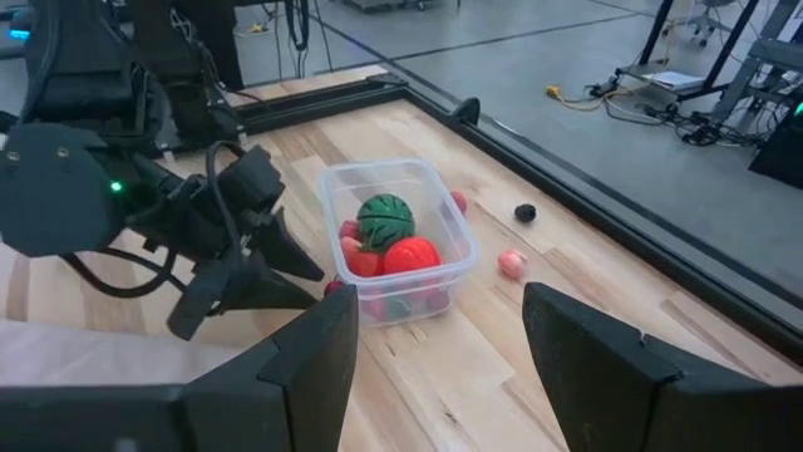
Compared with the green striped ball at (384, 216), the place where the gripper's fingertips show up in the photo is lower.
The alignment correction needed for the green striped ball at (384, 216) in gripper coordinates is 0.03 m left and 0.08 m down.
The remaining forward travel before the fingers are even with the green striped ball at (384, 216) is 0.30 m.
